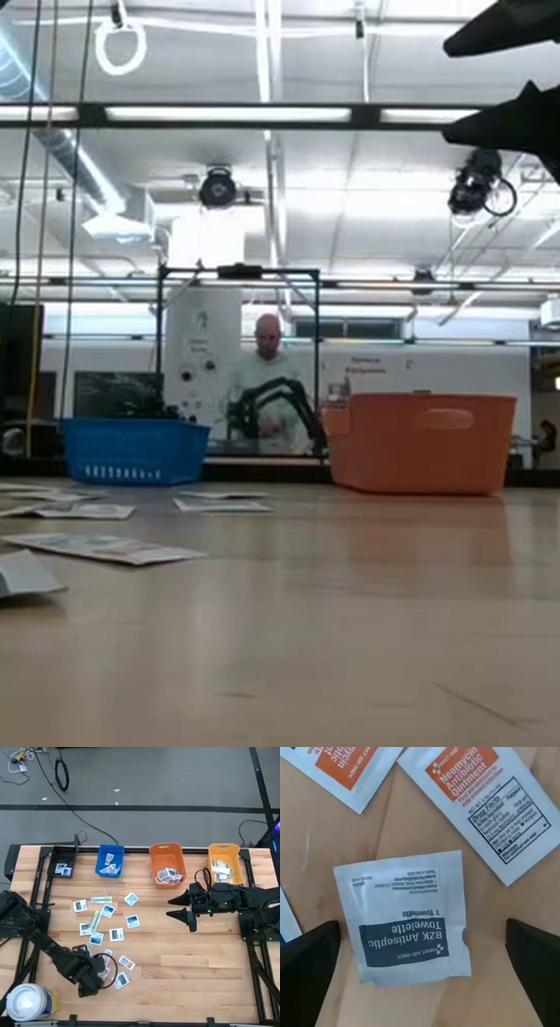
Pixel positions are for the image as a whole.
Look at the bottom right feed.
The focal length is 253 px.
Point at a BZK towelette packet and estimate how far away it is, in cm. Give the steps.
Pixel: (403, 918)
Edge pixels: (348, 927), (465, 913)
Size in pixels = √((465 − 348)² + (927 − 913)²) = 118 px
True size ≈ 4.9 cm
Distance from the camera = focal length × true size ÷ size in pixels = 253 × 4.9 ÷ 118 = 10.5 cm
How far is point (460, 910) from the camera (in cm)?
10.2
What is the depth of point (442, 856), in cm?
9.6
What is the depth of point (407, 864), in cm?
9.7
